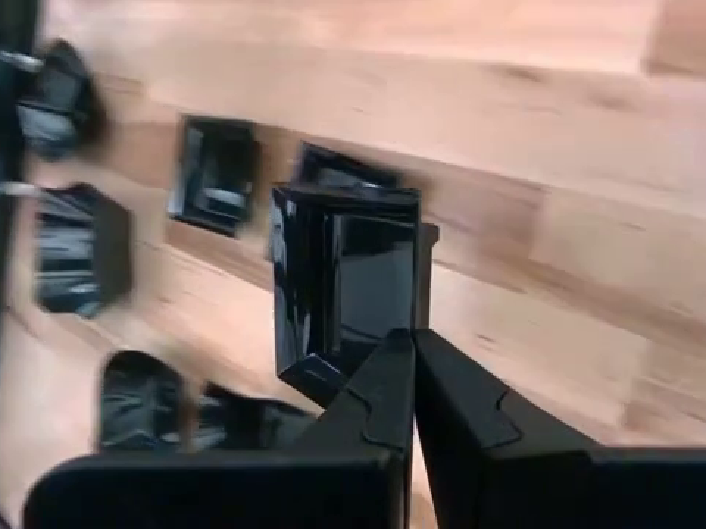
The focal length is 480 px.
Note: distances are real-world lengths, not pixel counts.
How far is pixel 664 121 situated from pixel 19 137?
485mm

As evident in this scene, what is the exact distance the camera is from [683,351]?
6.14 inches

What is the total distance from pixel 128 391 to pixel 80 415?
0.396 ft

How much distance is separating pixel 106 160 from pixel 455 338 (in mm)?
299

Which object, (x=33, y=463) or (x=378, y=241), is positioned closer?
(x=378, y=241)

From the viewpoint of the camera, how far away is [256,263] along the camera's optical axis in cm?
27.3

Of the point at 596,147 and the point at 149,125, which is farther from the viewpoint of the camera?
the point at 149,125

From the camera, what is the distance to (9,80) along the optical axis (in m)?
0.413

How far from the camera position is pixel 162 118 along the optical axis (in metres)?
0.325

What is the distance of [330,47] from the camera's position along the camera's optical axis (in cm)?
24.3

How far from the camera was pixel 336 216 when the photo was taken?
13.1 centimetres

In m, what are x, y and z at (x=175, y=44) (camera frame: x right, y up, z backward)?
(-0.115, 0.144, -0.316)

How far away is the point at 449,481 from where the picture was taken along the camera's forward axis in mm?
74

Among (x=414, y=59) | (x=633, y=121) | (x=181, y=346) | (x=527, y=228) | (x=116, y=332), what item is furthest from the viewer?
(x=116, y=332)

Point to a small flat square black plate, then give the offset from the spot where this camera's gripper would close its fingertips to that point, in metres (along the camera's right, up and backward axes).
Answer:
(344, 287), offset (-0.018, 0.013, -0.023)

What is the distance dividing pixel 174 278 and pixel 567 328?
24.2 centimetres

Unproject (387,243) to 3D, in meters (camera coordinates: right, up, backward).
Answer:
(0.009, 0.006, -0.125)

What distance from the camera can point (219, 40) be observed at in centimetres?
29.2
